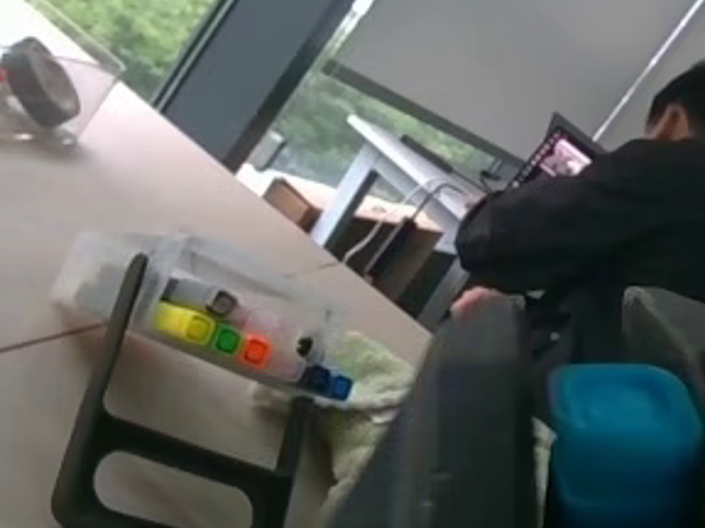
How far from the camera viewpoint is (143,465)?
1.130ft

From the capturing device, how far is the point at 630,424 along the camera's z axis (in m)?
0.067

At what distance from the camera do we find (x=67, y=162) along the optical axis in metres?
0.567

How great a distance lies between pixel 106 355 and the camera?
0.312 meters

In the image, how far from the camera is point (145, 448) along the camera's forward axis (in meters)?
0.310

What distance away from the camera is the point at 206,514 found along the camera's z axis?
0.344 metres

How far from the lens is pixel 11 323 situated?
38.5 centimetres

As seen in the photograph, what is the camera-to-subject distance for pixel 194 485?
0.354 m
